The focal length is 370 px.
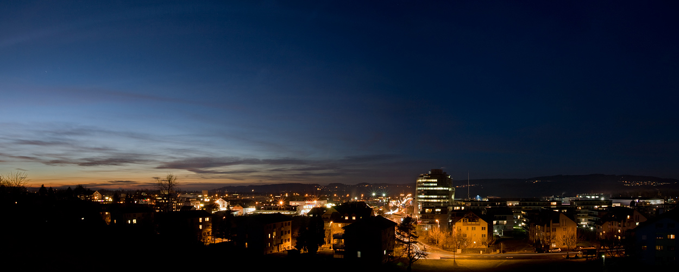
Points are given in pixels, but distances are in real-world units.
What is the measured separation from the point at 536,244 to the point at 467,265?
56.6 ft

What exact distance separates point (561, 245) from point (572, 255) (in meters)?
6.95

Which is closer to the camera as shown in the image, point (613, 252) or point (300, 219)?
point (613, 252)

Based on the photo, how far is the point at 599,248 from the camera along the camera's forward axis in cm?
4456

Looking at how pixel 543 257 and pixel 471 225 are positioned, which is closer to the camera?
pixel 543 257

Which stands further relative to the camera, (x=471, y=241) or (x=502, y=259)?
(x=471, y=241)

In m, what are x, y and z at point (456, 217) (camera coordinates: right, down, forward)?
(16.40, 11.51, 52.28)

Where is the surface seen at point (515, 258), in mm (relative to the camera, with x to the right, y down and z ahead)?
(19988, 13828, 42125)

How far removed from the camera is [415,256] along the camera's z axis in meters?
41.3

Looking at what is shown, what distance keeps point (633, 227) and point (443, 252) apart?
92.5 ft

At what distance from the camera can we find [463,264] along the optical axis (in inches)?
1563

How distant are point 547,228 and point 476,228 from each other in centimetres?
970

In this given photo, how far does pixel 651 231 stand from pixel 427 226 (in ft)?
94.9

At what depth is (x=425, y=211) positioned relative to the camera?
234 feet

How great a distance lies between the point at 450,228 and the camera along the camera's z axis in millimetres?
54906

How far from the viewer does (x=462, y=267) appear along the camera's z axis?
127 ft

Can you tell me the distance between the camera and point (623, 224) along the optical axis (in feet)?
172

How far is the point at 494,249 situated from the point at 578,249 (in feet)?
33.2

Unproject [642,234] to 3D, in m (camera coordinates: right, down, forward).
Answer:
(31.82, 10.36, 39.03)

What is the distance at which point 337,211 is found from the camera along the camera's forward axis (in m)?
56.5

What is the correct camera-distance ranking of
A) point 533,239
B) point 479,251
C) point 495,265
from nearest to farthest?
point 495,265 < point 479,251 < point 533,239

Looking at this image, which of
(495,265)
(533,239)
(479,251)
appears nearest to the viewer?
(495,265)

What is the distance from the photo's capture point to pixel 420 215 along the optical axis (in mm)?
67938
